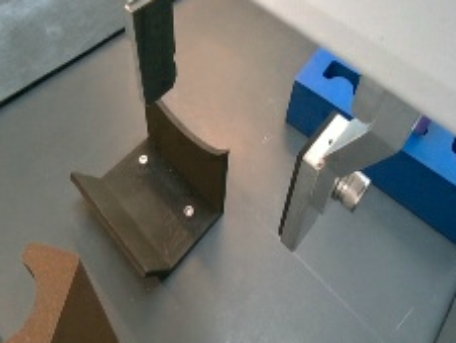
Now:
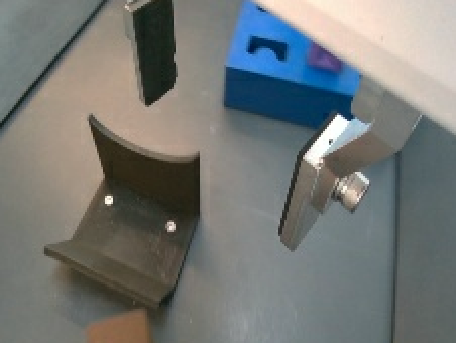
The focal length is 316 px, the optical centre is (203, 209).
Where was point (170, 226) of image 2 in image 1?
[188, 211]
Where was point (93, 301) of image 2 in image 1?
[100, 242]
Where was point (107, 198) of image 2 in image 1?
[142, 157]
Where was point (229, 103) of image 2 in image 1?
[289, 120]
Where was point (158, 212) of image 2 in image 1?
[183, 192]
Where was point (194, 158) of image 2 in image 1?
[223, 153]
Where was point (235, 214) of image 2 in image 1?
[256, 231]
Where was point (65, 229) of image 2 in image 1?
[100, 167]
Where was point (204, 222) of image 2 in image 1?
[224, 224]
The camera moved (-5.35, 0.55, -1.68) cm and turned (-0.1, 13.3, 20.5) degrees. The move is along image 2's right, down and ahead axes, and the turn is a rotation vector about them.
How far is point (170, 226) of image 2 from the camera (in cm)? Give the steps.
Match in image 1: (188, 211)
Lens distortion: small
Without the rotation = (188, 211) rotated by (0.1, -13.3, -20.5) degrees = (116, 229)
Shift in x = 116 - 170 = -54 px
Pixels from centre = 116 - 203 = -87 px
Depth = (focal length * move right - pixels from centre * move ahead) / shift = (316 * (-5.35) - (-87) * (-1.68)) / (-54) = (-1690.6 - 146.16) / (-54) = -1836.76 / (-54) = 34.0 cm
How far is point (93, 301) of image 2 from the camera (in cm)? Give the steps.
Match in image 1: (100, 242)
Lens distortion: small, but non-square pixels can throw off triangulation
Depth ≈ 31.1 cm
